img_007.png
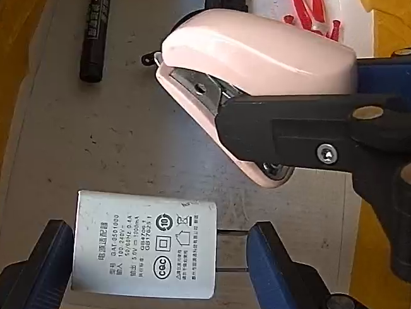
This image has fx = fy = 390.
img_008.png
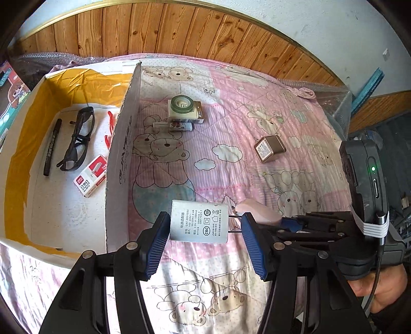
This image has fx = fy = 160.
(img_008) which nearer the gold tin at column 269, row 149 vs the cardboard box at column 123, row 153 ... cardboard box
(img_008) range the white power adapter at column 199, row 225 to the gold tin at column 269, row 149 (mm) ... 266
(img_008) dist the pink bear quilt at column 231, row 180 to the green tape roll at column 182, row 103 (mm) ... 188
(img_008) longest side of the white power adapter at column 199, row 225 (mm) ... 41
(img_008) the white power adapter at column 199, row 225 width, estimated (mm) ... 29
